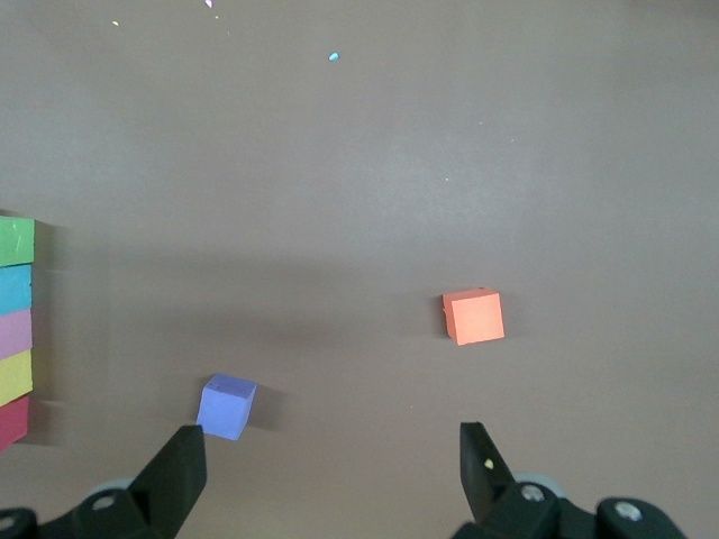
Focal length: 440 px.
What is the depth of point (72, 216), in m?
0.60
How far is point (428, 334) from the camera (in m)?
0.62
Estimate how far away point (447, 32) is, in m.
0.57
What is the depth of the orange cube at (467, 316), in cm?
55.4
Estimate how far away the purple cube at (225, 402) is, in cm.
56.5
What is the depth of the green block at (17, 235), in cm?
58.3
